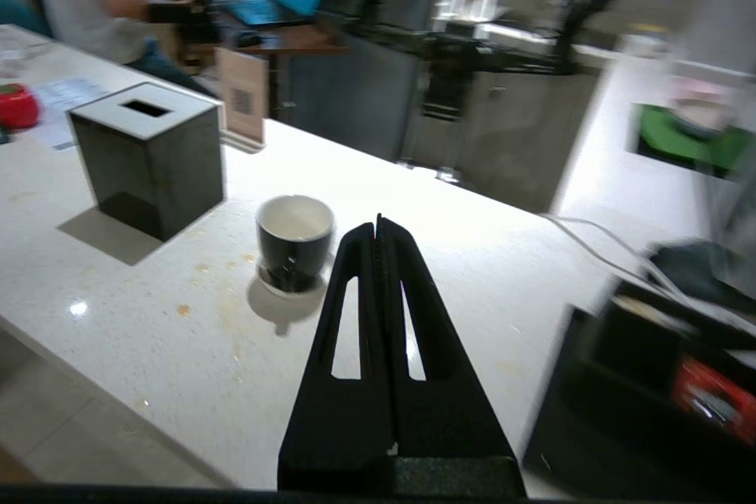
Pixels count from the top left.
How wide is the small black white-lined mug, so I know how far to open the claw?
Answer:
0.081 metres.
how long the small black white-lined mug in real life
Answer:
0.119 metres.
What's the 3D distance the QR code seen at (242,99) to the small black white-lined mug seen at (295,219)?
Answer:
0.367 metres.
